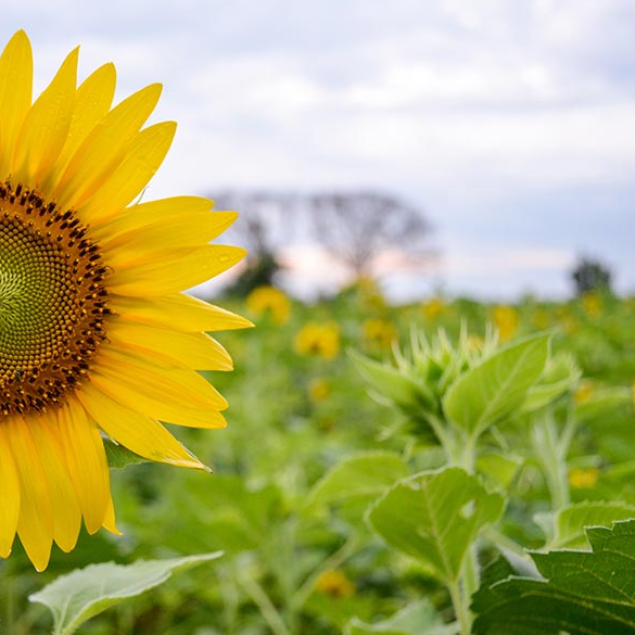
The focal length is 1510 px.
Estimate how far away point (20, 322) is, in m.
0.56
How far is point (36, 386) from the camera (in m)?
0.55
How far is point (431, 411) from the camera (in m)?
0.65
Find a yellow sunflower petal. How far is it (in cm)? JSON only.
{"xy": [32, 494], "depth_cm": 53.4}
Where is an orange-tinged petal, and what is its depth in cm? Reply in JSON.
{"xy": [12, 92], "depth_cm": 52.4}
